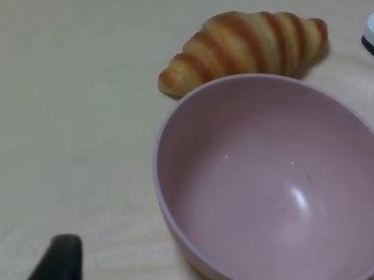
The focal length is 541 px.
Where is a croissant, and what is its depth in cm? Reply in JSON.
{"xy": [245, 50], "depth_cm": 41.1}
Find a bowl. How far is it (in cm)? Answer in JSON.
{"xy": [276, 188], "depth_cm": 37.1}
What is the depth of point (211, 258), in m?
0.338
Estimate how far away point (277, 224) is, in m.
0.354
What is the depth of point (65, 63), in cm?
46.0
